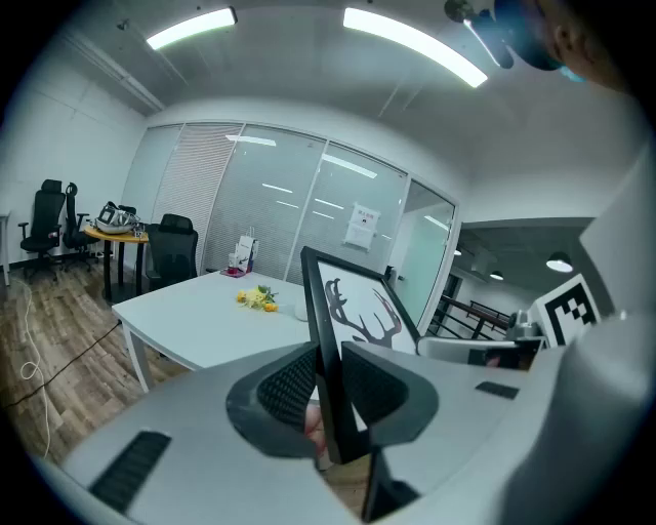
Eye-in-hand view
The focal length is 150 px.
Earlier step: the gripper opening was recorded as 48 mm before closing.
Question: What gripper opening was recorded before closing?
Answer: 48 mm

Question: Give me the range from the camera to point 308,387. In feet, please.
Answer: about 0.3 feet

Question: camera to the notice at 359,226 distance pls
In feet, please.
Answer: about 5.7 feet

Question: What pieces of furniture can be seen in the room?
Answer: Tables and black office chairs

Question: depth from camera for point 393,233
In feet, please.
Answer: about 5.9 feet

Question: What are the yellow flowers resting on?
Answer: The yellow flowers are lying on the white table.

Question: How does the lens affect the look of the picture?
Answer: The wide fisheye lens bends straight lines and leaves the corners dark.

